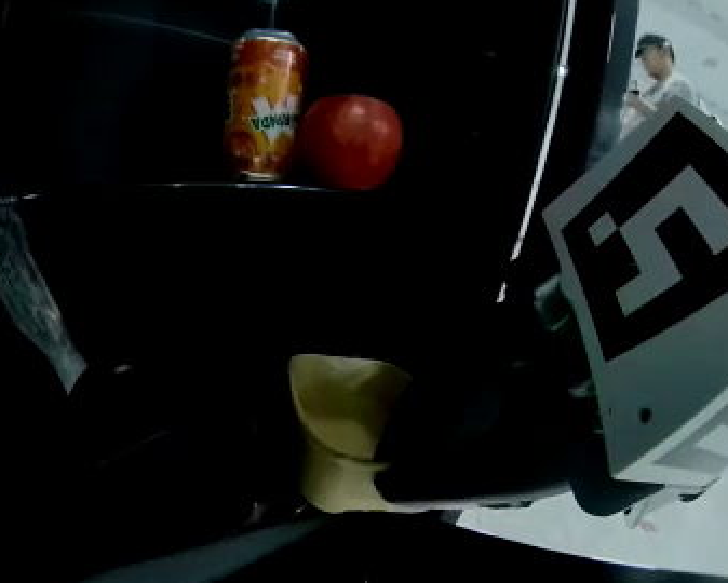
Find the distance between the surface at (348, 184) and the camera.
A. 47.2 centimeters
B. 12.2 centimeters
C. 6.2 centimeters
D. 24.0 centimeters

D

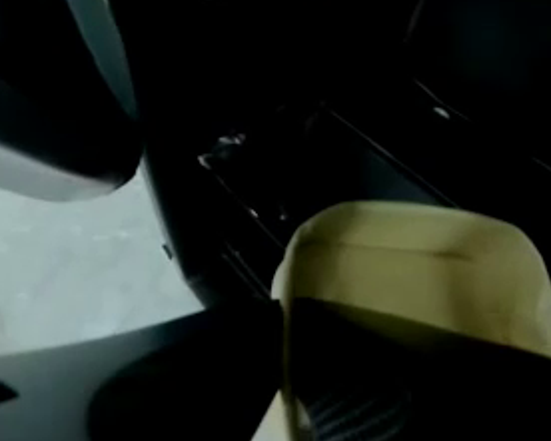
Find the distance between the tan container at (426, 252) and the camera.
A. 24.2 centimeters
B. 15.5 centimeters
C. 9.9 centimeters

B

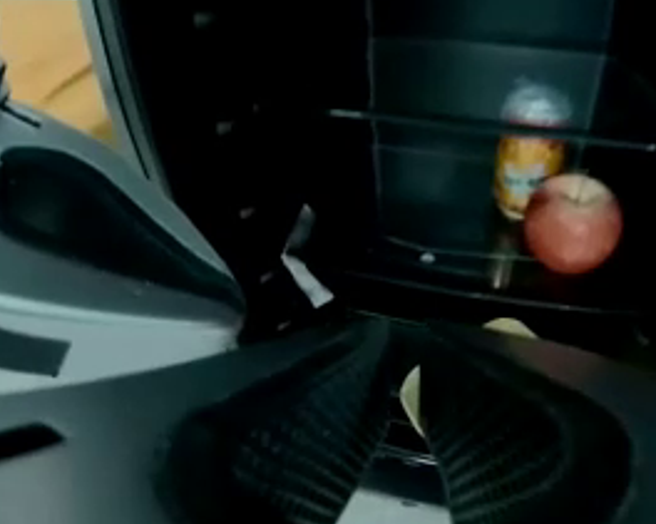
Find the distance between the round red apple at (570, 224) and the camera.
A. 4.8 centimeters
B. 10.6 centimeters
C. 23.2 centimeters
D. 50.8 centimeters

C

